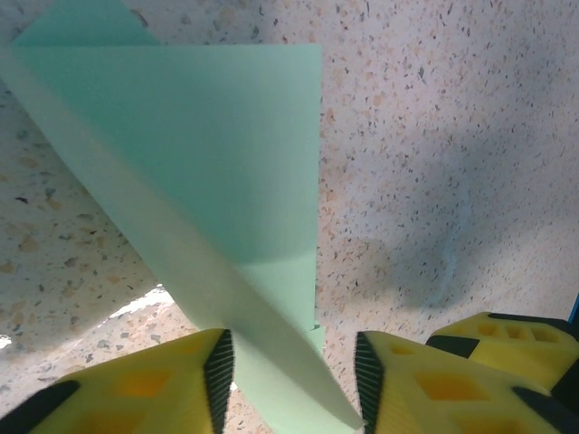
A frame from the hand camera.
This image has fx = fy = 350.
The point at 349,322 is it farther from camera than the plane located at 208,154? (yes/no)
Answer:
yes
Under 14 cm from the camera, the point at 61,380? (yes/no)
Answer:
yes
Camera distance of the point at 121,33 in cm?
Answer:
8.1 cm
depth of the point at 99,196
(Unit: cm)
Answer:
8.7 cm
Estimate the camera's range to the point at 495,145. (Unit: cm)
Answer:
20.0 cm
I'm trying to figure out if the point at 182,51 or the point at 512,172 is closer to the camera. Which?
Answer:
the point at 182,51
